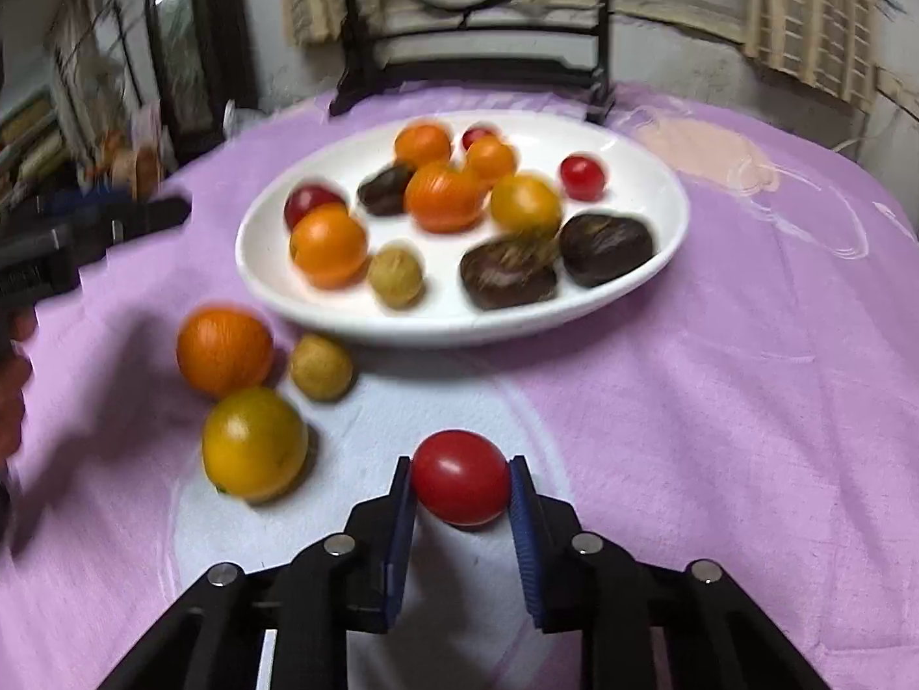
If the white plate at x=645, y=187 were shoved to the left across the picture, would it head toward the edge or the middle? The middle.
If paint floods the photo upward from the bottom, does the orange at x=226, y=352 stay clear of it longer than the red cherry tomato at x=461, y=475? Yes.
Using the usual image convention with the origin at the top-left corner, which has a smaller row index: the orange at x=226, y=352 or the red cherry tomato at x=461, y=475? The orange.
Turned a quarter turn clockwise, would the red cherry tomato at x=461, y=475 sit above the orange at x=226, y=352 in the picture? No.
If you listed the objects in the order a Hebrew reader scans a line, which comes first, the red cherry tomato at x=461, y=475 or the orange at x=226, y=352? The red cherry tomato.
